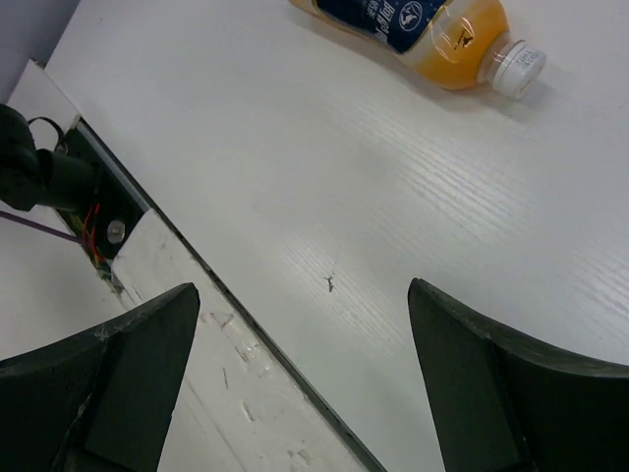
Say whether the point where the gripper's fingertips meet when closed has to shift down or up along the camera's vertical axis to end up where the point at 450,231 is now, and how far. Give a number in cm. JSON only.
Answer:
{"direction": "up", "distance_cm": 2.5}

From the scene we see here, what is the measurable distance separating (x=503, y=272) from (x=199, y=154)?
0.304 meters

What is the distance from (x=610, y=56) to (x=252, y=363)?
0.341 metres

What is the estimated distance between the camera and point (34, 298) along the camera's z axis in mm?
517

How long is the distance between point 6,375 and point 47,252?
1.790 feet

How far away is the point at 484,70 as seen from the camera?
9.53 inches

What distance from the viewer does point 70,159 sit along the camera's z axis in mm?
429

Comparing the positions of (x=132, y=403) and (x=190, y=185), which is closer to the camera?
(x=132, y=403)

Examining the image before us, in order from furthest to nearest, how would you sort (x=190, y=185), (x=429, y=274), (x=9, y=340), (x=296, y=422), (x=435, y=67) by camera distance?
1. (x=9, y=340)
2. (x=190, y=185)
3. (x=296, y=422)
4. (x=429, y=274)
5. (x=435, y=67)

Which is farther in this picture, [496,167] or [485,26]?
[496,167]

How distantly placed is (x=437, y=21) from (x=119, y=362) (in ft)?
0.827

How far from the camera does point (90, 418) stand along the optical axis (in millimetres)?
80

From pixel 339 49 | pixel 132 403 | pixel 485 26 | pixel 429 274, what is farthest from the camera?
pixel 339 49

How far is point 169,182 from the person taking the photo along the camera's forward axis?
41.4 cm

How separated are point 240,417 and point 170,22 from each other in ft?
1.436

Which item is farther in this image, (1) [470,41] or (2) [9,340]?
(2) [9,340]

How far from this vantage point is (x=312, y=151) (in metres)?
0.336

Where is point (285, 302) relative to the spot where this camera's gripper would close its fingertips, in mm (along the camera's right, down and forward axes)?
(-21, 34, 179)

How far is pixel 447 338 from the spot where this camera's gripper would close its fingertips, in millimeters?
61

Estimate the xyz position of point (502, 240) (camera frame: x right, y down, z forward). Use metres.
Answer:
(0.124, 0.001, 0.258)

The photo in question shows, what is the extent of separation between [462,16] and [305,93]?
0.151m

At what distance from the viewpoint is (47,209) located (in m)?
0.527

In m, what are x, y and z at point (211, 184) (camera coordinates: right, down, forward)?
(-0.104, -0.054, 0.385)

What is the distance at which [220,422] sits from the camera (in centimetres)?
34.3

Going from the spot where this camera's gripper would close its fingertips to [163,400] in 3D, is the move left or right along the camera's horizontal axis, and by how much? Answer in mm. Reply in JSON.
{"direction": "left", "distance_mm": 41}

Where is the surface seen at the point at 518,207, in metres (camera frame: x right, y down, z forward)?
(0.134, -0.021, 0.256)

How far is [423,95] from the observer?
29.7 cm
